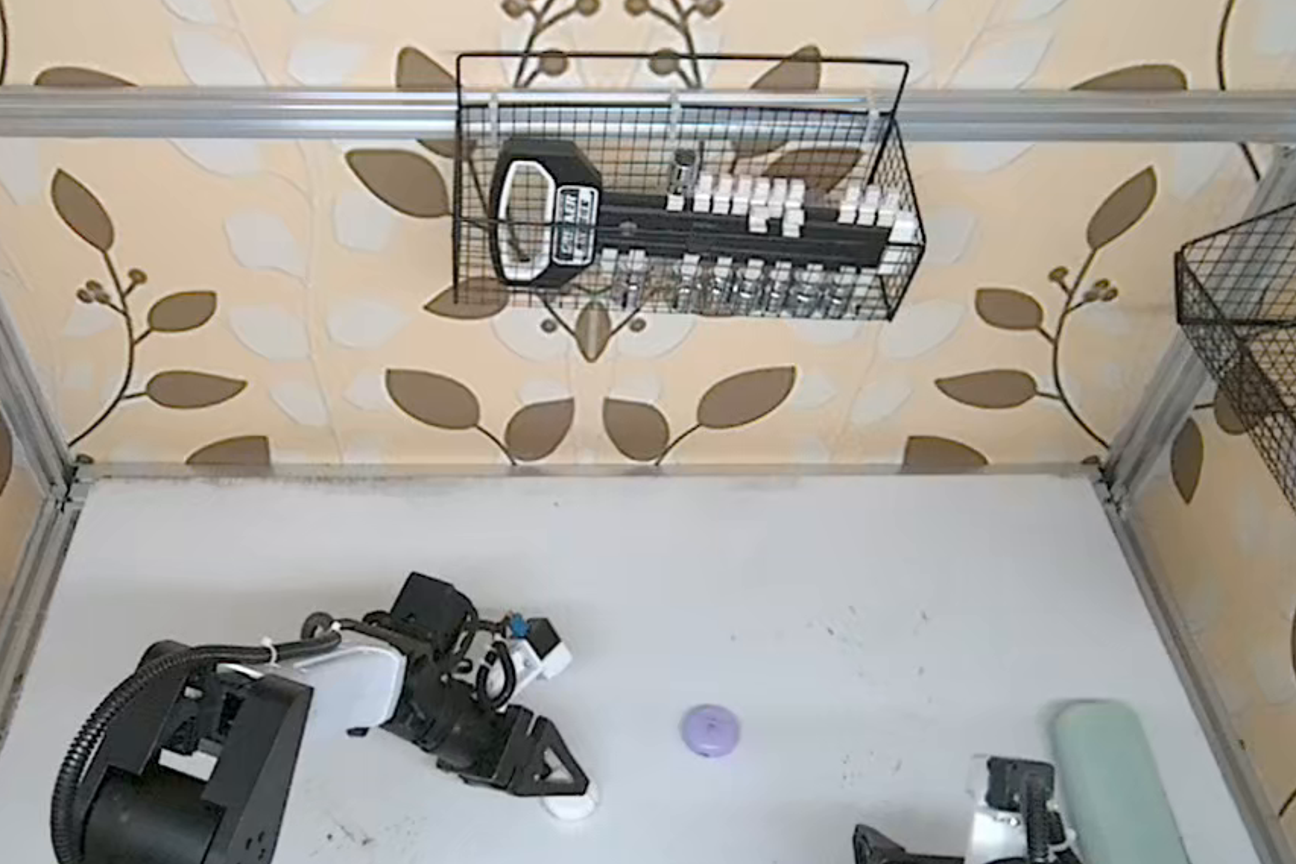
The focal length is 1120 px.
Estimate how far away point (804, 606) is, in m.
1.11
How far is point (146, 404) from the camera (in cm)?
120.1
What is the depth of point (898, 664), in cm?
106.9
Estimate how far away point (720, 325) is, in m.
1.14
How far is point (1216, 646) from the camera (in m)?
1.12
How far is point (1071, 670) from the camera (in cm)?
106.5
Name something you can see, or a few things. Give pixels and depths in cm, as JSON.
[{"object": "purple earbud charging case", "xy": [710, 731], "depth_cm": 100.0}]
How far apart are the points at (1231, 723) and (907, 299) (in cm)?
56.1
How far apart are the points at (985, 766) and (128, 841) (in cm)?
50.2
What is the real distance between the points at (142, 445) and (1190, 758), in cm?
109.7
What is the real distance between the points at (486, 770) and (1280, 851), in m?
0.71
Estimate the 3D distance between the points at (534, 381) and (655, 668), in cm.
33.2
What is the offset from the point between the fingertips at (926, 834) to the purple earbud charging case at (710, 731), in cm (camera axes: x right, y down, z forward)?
-11.7, -4.6, 20.9
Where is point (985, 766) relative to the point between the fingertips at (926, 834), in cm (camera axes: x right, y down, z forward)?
0.1, -6.4, -9.9
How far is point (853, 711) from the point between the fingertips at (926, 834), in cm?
25.8
